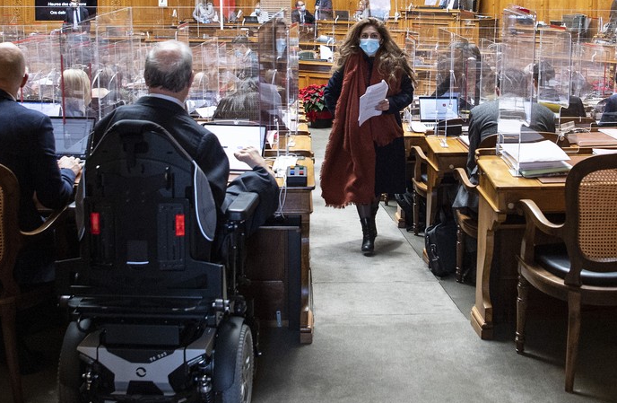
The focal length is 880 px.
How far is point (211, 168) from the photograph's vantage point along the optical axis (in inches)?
119

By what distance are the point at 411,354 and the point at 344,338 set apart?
1.15ft

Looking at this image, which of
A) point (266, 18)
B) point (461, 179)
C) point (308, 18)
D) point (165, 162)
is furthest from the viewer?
point (308, 18)

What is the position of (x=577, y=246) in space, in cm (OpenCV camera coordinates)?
(105, 18, 342)

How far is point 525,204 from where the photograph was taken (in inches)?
145

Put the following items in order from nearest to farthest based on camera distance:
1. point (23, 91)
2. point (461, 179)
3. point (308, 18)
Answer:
1. point (461, 179)
2. point (23, 91)
3. point (308, 18)

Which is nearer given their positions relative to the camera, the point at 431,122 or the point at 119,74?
the point at 119,74

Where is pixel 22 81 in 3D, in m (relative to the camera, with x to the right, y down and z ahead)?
(-1.20, -0.51, 3.69)

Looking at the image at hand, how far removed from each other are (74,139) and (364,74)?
1927 millimetres

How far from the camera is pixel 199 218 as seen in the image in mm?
2837

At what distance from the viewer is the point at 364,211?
18.8 feet

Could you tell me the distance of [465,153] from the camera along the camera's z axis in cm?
522

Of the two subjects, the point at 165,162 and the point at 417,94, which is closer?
the point at 165,162

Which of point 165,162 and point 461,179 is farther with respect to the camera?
point 461,179

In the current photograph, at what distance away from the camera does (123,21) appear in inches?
330

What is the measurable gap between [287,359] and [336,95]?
2336 mm

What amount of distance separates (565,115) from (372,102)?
137cm

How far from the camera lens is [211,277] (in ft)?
9.50

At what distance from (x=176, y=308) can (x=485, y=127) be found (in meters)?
2.49

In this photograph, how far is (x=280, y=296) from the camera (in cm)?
419

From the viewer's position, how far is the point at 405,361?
12.7ft

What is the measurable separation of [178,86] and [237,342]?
93 cm

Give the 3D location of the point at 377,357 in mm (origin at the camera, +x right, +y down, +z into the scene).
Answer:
(307, 698, 3917)
